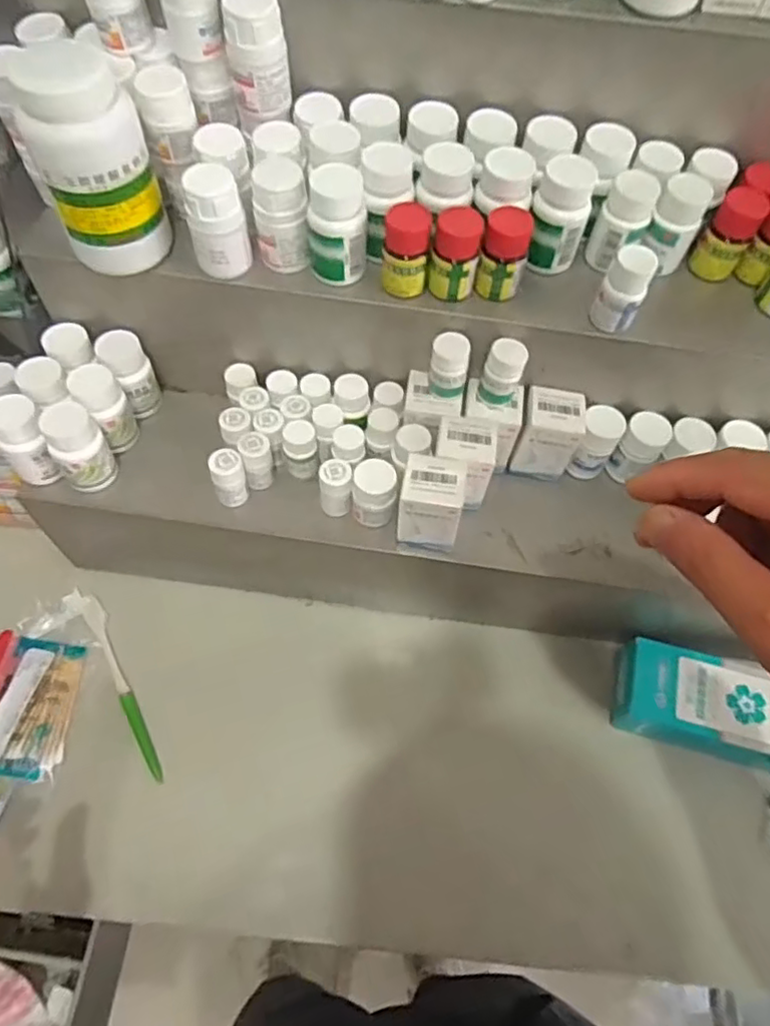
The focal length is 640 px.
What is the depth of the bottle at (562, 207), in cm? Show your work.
Edges: (572, 154), (546, 275)
Real span across the view ≈ 8.3 cm
Span in the image = √((572 - 546)² + (275 - 154)²) = 124 px
Distance = focal length × real span / span in the image = 640 × 8.3 / 124 = 42.8 cm
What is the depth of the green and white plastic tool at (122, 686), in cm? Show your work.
Edges: (81, 595), (163, 781)
Real span across the view ≈ 17.3 cm
Span in the image = √((163 - 81)² + (781 - 595)²) = 203 px
Distance = focal length × real span / span in the image = 640 × 17.3 / 203 = 54.5 cm
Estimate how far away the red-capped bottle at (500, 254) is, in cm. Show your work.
Edges: (513, 206), (495, 302)
Real span across the view ≈ 6.4 cm
Span in the image = √((513 - 495)² + (302 - 206)²) = 98 px
Distance = focal length × real span / span in the image = 640 × 6.4 / 98 = 41.8 cm
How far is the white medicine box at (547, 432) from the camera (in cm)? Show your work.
Edges: (562, 390), (539, 478)
Real span across the view ≈ 7.1 cm
Span in the image = √((562 - 539)² + (478 - 390)²) = 91 px
Distance = focal length × real span / span in the image = 640 × 7.1 / 91 = 49.9 cm
